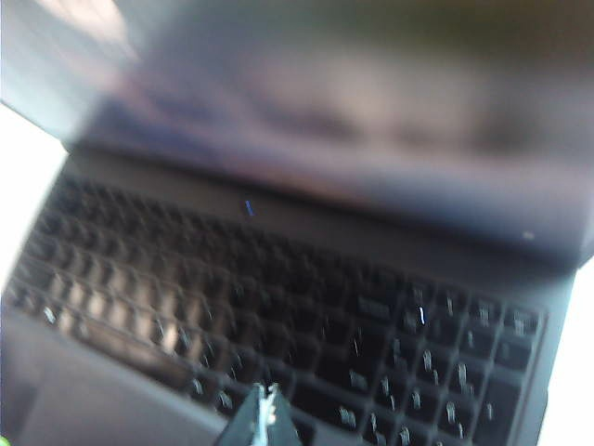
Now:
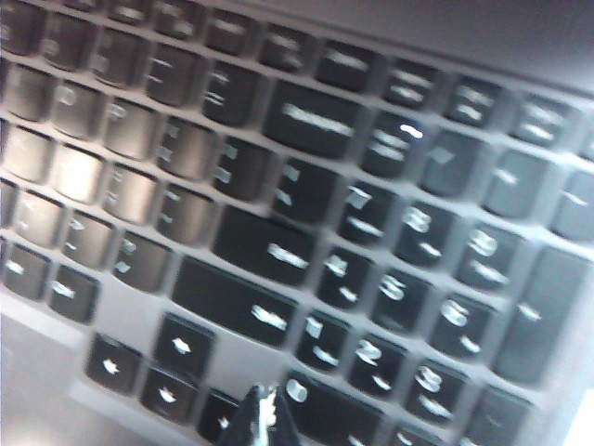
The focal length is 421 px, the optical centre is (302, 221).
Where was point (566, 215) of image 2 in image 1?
[503, 356]
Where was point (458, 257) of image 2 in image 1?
[450, 378]
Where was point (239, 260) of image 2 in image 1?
[332, 378]
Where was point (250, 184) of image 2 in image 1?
[338, 335]
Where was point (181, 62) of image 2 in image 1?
[304, 271]
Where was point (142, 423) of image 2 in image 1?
out of view
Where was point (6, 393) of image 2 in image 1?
out of view
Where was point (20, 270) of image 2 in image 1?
[202, 383]
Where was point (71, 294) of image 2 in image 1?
[232, 398]
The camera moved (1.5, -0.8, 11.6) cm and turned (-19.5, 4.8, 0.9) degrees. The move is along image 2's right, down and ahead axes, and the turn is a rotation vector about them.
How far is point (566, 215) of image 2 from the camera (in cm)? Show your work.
Same point in image 1: (503, 356)
Lens distortion: small
With the camera's turn undone = (503, 356) rotated by (19.5, -4.8, -0.9) degrees = (454, 204)
Disparity in x = 454 - 566 = -112 px
Pixels from centre = 454 - 302 = 152 px
Depth = (focal length · move right - pixels from centre · move ahead) / disparity = (421 · 1.5 - 152 · 11.6) / (-112) = (631.5 - 1763.2) / (-112) = -1131.7 / (-112) = 10.1 cm
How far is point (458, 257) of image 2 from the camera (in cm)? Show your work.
Same point in image 1: (450, 378)
Lens distortion: small
With the camera's turn undone = (450, 378) rotated by (19.5, -4.8, -0.9) degrees = (405, 224)
Disparity in x = 405 - 458 = -53 px
Pixels from centre = 405 - 302 = 103 px
Depth = (focal length · move right - pixels from centre · move ahead) / disparity = (421 · 1.5 - 103 · 11.6) / (-53) = (631.5 - 1194.8) / (-53) = -563.3 / (-53) = 10.6 cm
